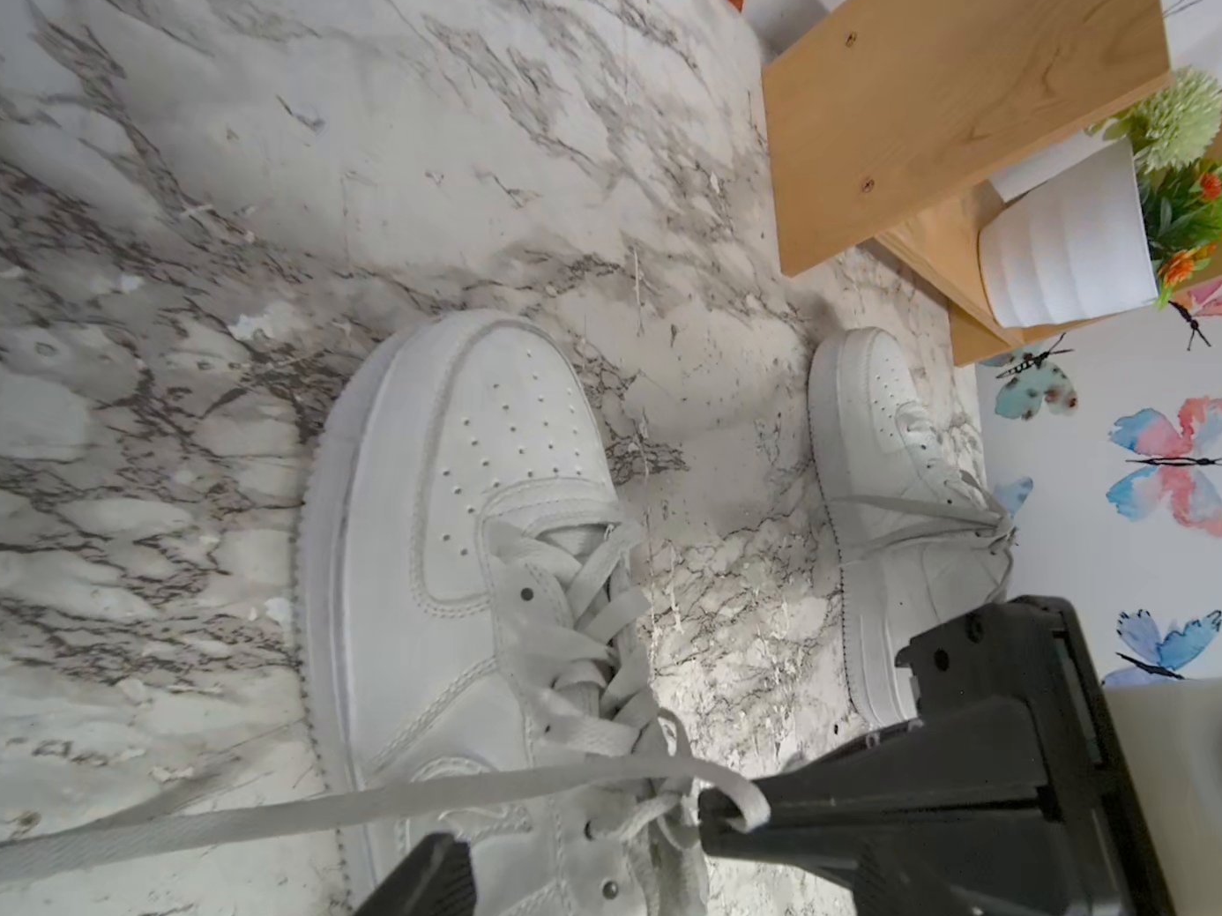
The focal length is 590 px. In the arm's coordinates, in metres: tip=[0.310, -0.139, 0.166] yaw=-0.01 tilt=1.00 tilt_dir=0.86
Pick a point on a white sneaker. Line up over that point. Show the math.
White sneaker: pixel (921, 526)
Spot straight below the gripper: (422, 792)
Offset right in the picture ≈ 0.321 m
Offset up in the picture ≈ 0.118 m
Picture right, in the arm's axes = (cos(yaw), sin(yaw)) = (cos(-0.01), sin(-0.01)) = (1.000, -0.010)
Picture up, in the arm's axes = (-sin(yaw), cos(yaw)) = (0.010, 1.000)
Move = offset right × picture right + offset up × picture up = 0.321 × (1.000, -0.010) + 0.118 × (0.010, 1.000) = (0.322, 0.115) m
Goal = tip + move = (0.310, -0.139) + (0.322, 0.115) = (0.632, -0.024) m
Length of the move = √(0.322² + 0.115²) = 0.342 m
Lined up already (within 0.02 m)? 0.342 ≥ 0.02, so no
